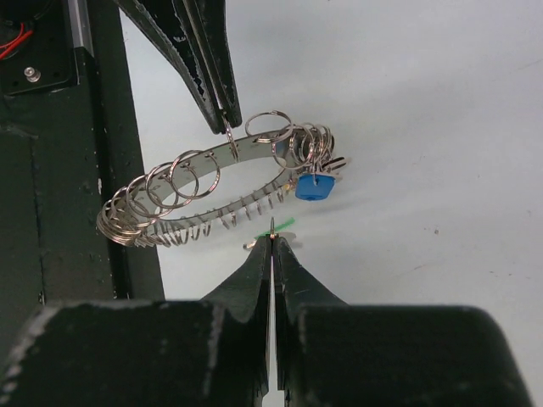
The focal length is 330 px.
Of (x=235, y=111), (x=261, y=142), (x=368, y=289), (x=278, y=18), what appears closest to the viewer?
(x=235, y=111)

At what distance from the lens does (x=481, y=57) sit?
1.067ft

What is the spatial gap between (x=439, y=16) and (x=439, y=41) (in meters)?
0.029

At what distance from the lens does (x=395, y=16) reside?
336 millimetres

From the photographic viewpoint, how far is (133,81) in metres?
0.333

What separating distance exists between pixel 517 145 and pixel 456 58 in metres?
0.103

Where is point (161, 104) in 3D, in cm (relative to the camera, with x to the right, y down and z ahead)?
(-11.3, -10.0, 32.6)

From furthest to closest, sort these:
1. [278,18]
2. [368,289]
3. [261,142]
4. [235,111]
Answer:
[278,18], [368,289], [261,142], [235,111]

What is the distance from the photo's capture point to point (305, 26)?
336 mm

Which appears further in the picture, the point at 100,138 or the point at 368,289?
the point at 100,138

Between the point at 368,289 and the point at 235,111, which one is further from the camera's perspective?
the point at 368,289

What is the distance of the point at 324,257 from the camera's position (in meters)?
0.293

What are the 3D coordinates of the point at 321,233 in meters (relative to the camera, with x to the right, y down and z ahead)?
(0.041, 0.025, 0.297)

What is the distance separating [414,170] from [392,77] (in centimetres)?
9.6

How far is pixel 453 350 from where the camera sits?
0.102 feet

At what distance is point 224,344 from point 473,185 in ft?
1.066

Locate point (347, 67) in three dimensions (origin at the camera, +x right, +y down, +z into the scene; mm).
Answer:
(71, -137, 327)

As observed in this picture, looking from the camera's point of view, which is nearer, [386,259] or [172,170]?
[172,170]

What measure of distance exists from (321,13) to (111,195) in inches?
11.01

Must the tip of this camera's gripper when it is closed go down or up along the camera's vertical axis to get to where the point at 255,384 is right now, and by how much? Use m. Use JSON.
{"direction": "down", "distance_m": 0.021}

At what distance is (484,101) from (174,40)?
12.48 inches

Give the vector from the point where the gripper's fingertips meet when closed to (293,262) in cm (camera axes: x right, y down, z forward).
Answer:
(0.7, 0.1, -4.1)

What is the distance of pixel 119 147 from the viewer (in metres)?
0.325

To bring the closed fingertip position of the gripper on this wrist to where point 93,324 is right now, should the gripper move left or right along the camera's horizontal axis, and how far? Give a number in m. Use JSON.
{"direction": "left", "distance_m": 0.017}

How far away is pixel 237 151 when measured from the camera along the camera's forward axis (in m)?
0.158

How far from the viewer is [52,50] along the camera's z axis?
12.98 inches

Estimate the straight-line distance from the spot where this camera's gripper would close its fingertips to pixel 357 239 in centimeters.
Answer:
16.4
